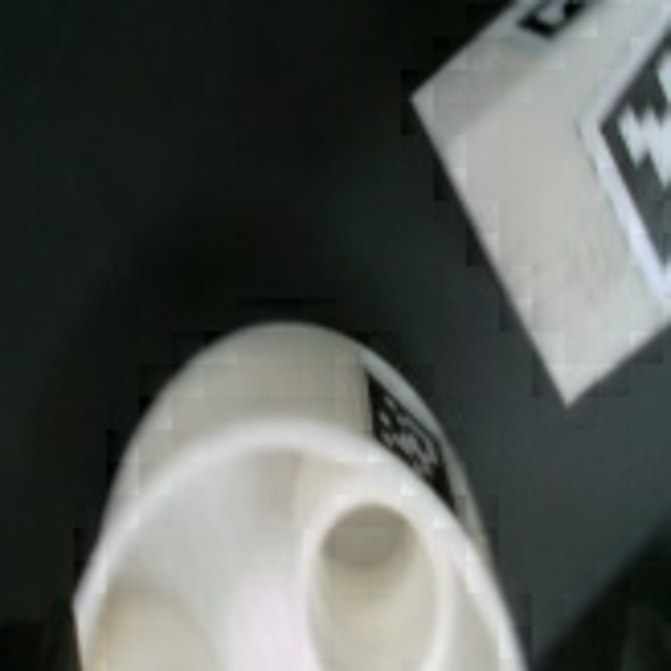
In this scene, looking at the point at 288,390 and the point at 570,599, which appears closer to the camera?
the point at 288,390

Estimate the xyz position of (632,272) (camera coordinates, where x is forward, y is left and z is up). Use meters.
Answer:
(0.114, -0.051, 0.006)

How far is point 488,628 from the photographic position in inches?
5.32

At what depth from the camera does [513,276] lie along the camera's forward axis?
113 millimetres

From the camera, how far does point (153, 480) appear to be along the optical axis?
12.9 centimetres

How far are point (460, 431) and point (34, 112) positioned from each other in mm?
105

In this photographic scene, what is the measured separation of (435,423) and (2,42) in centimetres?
10.8

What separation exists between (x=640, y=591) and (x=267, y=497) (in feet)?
0.31

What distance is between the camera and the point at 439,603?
131 mm

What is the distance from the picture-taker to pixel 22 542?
156mm

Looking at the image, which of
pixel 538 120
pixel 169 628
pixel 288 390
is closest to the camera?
pixel 538 120

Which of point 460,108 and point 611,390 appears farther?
point 611,390

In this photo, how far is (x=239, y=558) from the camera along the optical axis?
0.509ft

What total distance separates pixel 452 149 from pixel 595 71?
0.078ft

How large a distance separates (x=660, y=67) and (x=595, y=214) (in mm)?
16

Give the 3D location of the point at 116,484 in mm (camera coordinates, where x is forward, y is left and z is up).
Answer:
(155, 53, -20)

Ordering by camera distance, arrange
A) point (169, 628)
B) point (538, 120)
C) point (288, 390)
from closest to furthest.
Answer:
point (538, 120) < point (288, 390) < point (169, 628)

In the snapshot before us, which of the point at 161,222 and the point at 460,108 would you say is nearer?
the point at 460,108

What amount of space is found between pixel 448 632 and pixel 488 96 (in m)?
0.06

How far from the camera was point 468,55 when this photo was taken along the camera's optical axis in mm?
135

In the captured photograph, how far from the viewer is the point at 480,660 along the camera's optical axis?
157 mm

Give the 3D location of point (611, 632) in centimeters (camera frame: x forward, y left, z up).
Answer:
(17.0, -7.1, -4.3)

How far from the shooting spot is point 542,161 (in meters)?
0.11
